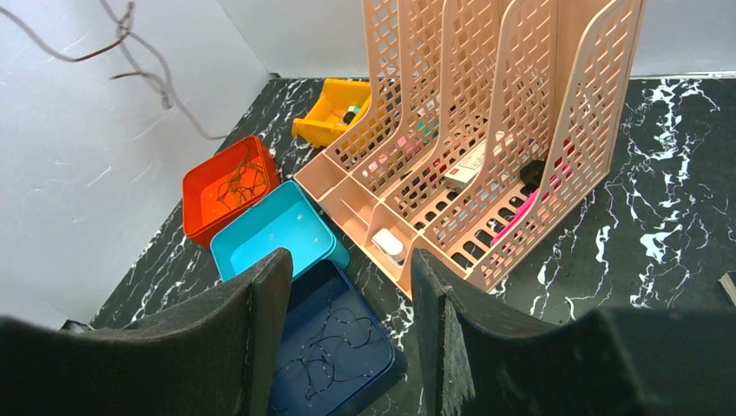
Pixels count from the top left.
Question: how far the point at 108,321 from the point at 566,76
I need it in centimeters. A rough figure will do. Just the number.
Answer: 87

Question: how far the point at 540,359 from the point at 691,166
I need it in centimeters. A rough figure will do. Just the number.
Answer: 59

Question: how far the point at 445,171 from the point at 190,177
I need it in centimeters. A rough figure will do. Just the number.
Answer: 54

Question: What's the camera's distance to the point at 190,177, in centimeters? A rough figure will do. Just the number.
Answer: 79

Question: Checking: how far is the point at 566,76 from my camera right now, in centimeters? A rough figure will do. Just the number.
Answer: 45

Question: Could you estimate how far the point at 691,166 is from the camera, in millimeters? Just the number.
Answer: 477

